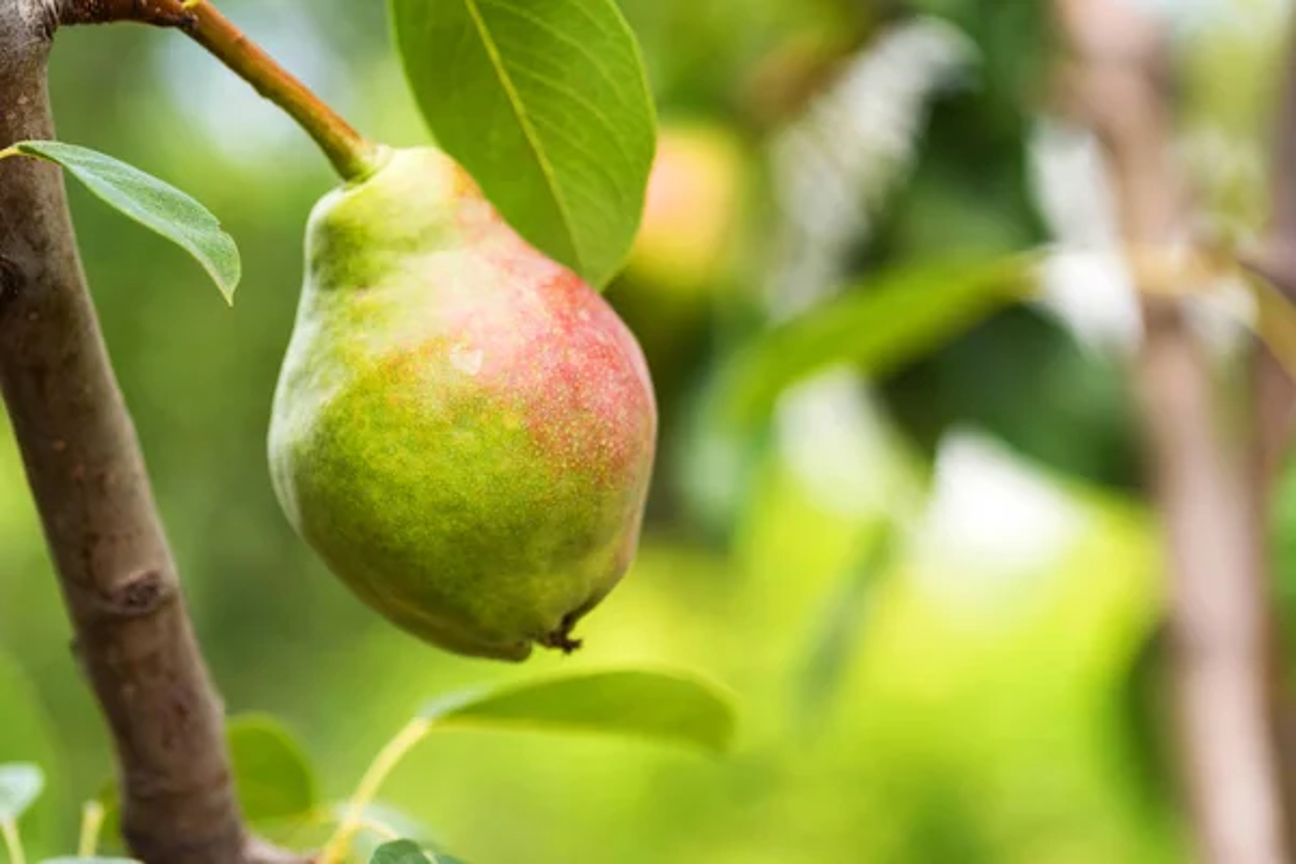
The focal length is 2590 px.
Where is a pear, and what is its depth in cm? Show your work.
Pixel: (456, 417)
Edges: (379, 171), (530, 651)
Apparent size = √((530 - 379)² + (651 - 171)²) = 503 px
Real size ≈ 7.8 cm
Depth = focal length × real size / apparent size = 2590 × 7.8 / 503 = 40.2 cm
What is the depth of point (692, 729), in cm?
50.0
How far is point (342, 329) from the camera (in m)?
0.410
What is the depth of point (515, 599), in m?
0.405
